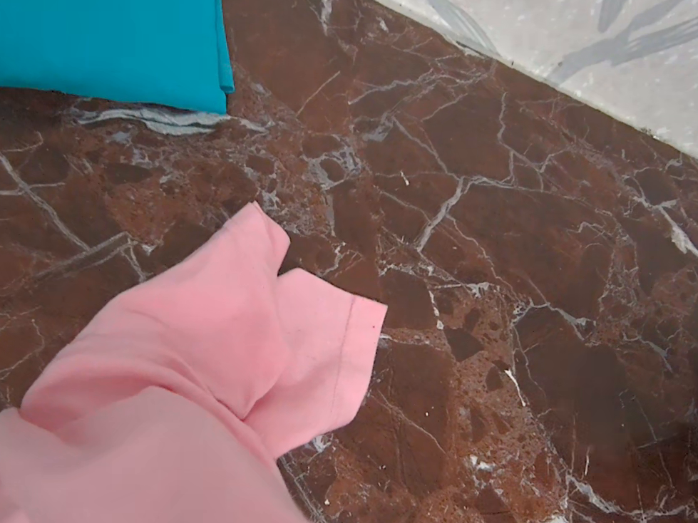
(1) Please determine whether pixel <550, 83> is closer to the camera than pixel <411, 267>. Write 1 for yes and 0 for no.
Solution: 0
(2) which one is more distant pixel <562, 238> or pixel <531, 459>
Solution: Pixel <562, 238> is further.
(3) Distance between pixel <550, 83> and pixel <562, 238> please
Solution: 18.2 cm
